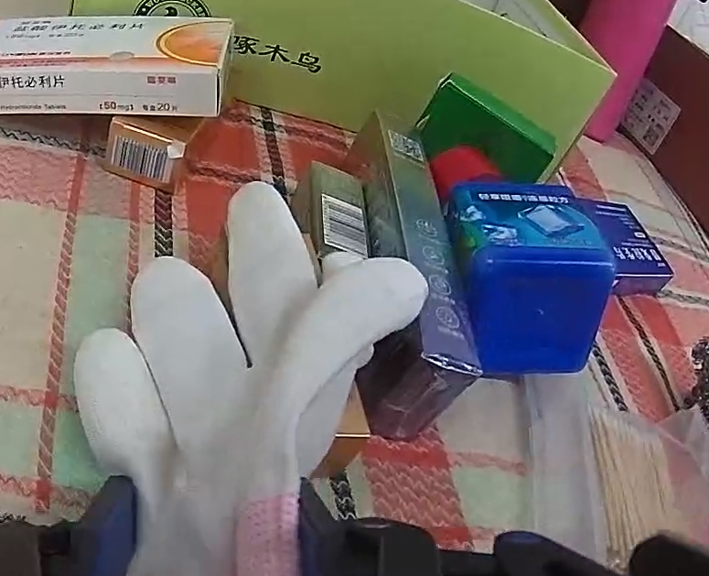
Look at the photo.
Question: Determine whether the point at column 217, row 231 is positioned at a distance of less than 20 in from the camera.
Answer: yes

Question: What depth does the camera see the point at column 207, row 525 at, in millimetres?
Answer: 127 mm

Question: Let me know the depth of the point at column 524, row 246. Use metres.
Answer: 0.232 m

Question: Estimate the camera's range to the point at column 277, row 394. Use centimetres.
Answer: 14.5 cm

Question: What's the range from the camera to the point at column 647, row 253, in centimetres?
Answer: 38.2 cm

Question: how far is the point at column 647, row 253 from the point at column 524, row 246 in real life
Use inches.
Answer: 7.5 in

